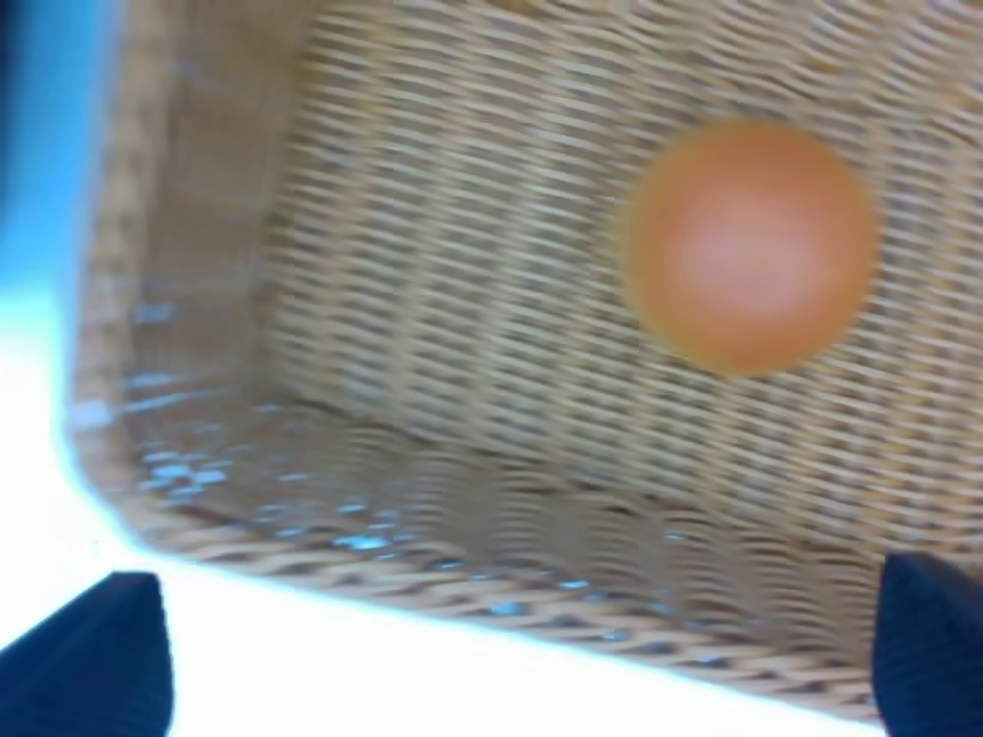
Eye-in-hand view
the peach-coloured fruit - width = 6.6 cm
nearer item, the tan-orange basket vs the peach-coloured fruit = the peach-coloured fruit
